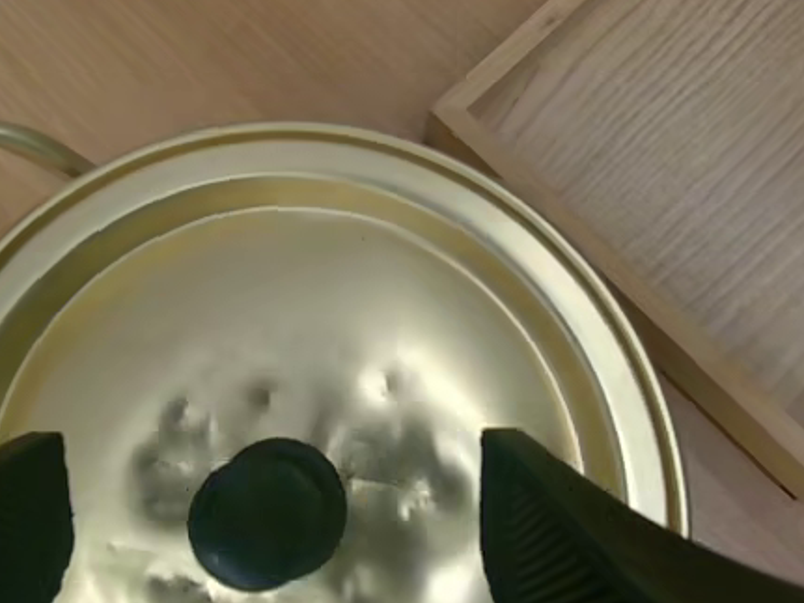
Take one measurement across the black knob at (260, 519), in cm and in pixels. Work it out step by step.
Real size ~ 3.0 cm
Opposite edges: (195, 552), (340, 479)
Size in the image = sqrt((340 - 195)**2 + (552 - 479)**2) = 162 px
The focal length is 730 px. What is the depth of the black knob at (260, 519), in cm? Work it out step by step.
Depth = focal length * real size / size in the image = 730 * 3.0 / 162 = 13.5 cm
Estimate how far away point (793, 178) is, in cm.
22.7
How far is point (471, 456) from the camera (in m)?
0.156
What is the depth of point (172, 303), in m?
0.168
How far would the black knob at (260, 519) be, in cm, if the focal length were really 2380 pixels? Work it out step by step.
Depth = focal length * real size / size in the image = 2380 * 3.0 / 162 = 44.1 cm
